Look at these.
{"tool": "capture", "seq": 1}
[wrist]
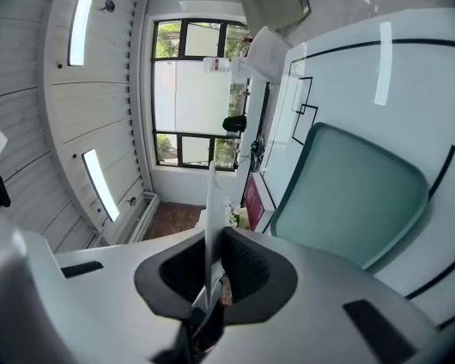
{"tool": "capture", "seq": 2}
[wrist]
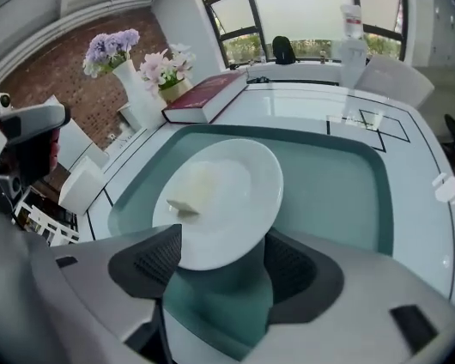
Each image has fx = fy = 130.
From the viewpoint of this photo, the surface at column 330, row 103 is 0.20 m away.
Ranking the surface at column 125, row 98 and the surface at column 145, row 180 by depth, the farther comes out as the surface at column 125, row 98.
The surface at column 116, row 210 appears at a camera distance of 0.18 m.
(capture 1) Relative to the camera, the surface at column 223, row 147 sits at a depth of 3.19 m.
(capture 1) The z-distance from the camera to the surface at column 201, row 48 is 1.85 m.
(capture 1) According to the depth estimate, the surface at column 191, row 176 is 3.32 m from the camera.
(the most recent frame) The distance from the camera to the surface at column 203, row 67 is 2.24 m.
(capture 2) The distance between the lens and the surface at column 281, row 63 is 1.60 m.
